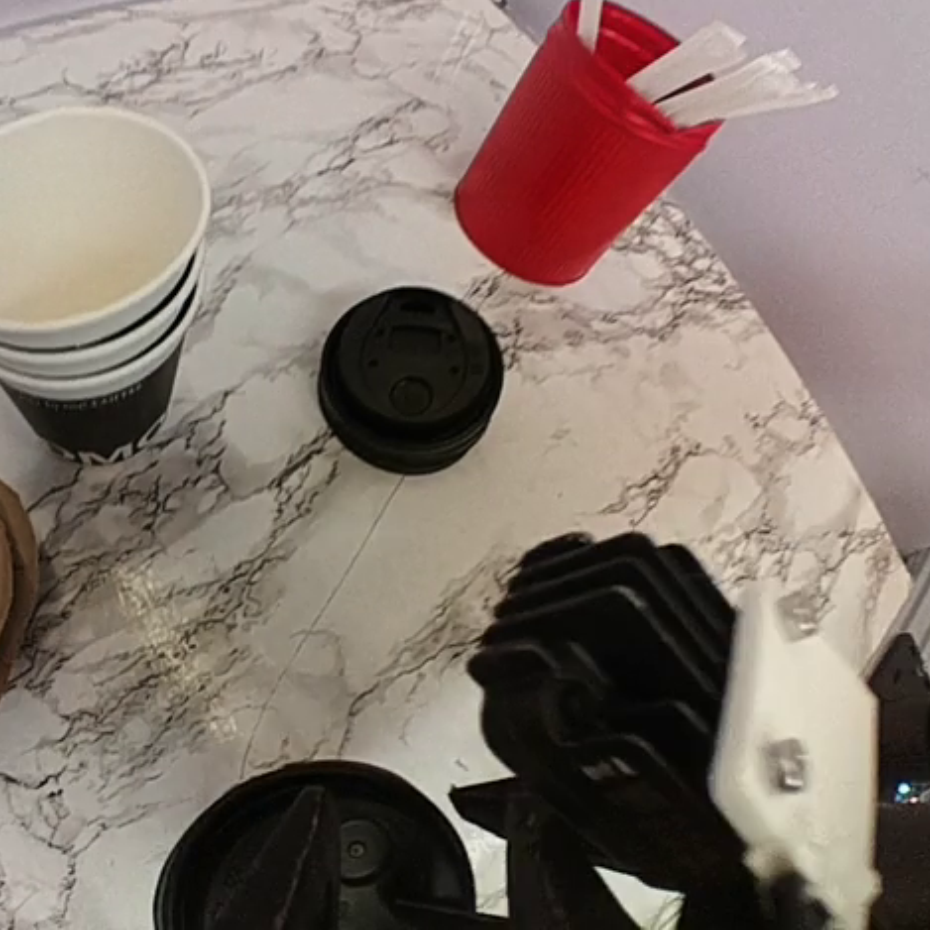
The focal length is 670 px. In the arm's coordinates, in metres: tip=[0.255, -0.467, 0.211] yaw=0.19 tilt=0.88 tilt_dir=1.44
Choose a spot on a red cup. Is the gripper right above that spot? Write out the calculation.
Red cup: at (578, 155)
Going straight down, the gripper lands at: (264, 758)
Gap right in the image: about 0.123 m
Gap up in the image: about 0.283 m
Image right, in the arm's axes = (cos(yaw), sin(yaw)) = (cos(0.19), sin(0.19)) = (0.982, 0.189)
Image up, in the arm's axes = (-sin(yaw), cos(yaw)) = (-0.189, 0.982)
Move = gap right * image right + gap up * image up = 0.123 * (0.982, 0.189) + 0.283 * (-0.189, 0.982) = (0.067, 0.301) m
Goal = tip + move = (0.255, -0.467) + (0.067, 0.301) = (0.322, -0.166) m
Distance to move = sqrt(0.067^2 + 0.301^2) = 0.308 m
Lined up (within 0.02 m)? 0.308 >= 0.02, so no
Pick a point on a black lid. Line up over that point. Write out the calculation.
Black lid: at (411, 359)
Going straight down, the gripper lands at: (264, 758)
Gap right in the image: about 0.053 m
Gap up in the image: about 0.178 m
Image right, in the arm's axes = (cos(yaw), sin(yaw)) = (cos(0.19), sin(0.19)) = (0.982, 0.189)
Image up, in the arm's axes = (-sin(yaw), cos(yaw)) = (-0.189, 0.982)
Move = gap right * image right + gap up * image up = 0.053 * (0.982, 0.189) + 0.178 * (-0.189, 0.982) = (0.018, 0.185) m
Goal = tip + move = (0.255, -0.467) + (0.018, 0.185) = (0.273, -0.282) m
Distance to move = sqrt(0.018^2 + 0.185^2) = 0.186 m
Lined up to begin with (within 0.02 m)? 0.186 >= 0.02, so no
